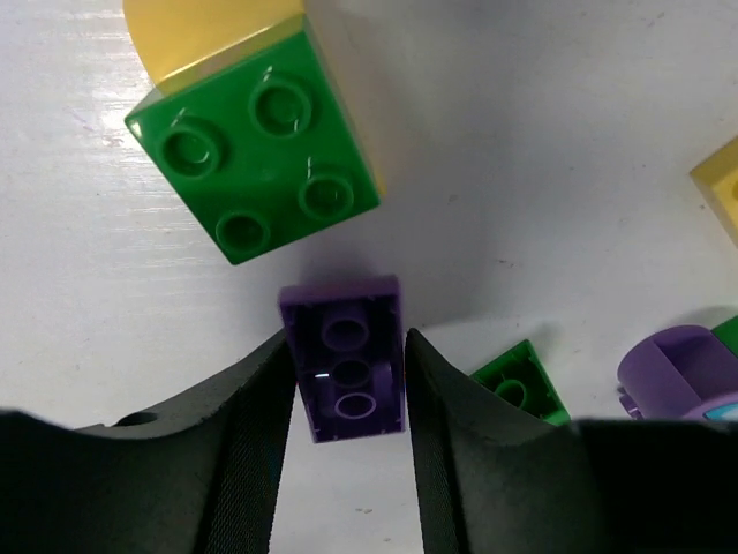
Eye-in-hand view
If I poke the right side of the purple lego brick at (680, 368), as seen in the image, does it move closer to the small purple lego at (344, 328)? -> Yes.
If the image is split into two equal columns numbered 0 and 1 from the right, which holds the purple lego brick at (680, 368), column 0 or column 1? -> Column 0.
